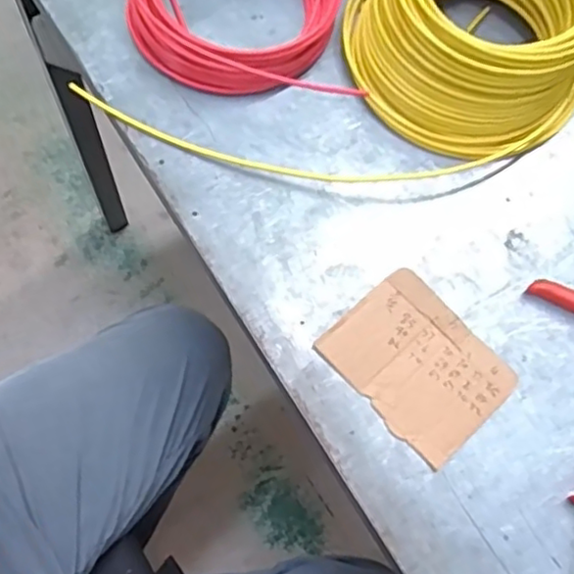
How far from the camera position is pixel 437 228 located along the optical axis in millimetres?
560

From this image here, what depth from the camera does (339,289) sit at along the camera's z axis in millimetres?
532

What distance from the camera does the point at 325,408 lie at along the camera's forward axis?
19.48 inches

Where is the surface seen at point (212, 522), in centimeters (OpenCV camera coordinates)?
(-11.9, 37.6, 99.7)

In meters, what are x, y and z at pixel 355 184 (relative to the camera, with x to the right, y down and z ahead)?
(0.057, -0.086, 0.571)

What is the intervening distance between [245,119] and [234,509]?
0.68 metres

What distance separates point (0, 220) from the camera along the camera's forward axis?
116.6 cm

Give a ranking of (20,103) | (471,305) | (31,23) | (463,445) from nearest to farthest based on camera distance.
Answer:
(463,445) → (471,305) → (31,23) → (20,103)

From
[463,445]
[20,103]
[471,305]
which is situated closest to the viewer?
[463,445]

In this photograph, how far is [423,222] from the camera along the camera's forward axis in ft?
1.84

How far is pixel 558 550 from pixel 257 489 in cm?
66.0

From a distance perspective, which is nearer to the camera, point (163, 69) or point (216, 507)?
point (163, 69)

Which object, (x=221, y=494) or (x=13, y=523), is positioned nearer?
(x=13, y=523)

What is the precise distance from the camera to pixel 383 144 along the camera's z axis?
592mm

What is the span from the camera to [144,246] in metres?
1.20

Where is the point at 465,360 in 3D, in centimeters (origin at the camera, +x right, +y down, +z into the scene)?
(14.1, 6.0, 52.0)

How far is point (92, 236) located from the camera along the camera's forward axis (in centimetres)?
118.7

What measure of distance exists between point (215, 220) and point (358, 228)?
0.12 meters

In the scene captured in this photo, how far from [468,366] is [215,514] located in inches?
24.87

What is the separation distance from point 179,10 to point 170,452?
419 mm

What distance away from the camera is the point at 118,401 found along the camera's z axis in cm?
58.3

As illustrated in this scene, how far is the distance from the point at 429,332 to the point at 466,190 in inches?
5.44
